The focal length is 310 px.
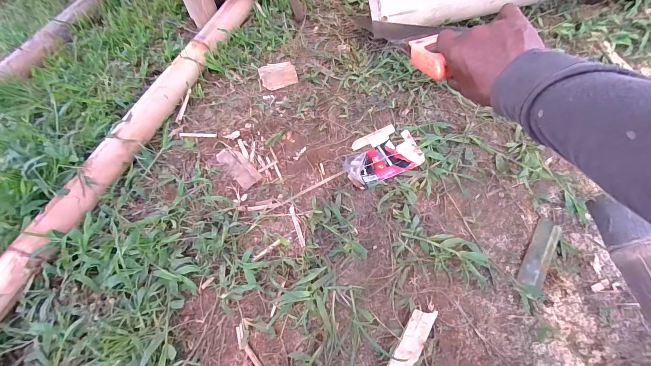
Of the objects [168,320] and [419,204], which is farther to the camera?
[419,204]

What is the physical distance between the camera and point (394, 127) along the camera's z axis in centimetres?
64.0

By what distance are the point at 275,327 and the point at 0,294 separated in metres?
0.43

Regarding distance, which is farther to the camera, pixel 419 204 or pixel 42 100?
pixel 42 100

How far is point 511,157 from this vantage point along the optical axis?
1.926 feet

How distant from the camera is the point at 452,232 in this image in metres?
0.52

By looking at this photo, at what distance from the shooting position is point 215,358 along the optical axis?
1.546 ft

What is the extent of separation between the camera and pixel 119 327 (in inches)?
18.52

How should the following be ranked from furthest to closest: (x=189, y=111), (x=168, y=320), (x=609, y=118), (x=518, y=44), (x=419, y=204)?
(x=189, y=111), (x=419, y=204), (x=168, y=320), (x=518, y=44), (x=609, y=118)

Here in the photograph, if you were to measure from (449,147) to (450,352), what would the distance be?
0.35 m

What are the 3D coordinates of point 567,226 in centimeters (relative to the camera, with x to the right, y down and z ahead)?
(40.8, 7.4, 52.9)

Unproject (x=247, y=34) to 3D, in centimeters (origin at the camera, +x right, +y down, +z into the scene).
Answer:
(-20.0, -38.4, 81.0)

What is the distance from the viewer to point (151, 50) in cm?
86.0

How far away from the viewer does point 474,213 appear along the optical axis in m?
0.54

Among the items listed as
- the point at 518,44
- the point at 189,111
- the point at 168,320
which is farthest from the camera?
the point at 189,111

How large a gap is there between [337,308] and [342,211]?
15.8 cm

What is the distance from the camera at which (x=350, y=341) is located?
0.46 meters

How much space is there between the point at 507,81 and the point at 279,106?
1.583ft

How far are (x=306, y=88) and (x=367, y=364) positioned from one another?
0.56 metres

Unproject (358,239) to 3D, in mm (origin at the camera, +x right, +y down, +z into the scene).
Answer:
(56, 95, 530)

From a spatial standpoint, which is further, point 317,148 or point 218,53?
point 218,53

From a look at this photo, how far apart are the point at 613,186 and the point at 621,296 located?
1.204 feet

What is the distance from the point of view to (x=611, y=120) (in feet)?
0.74
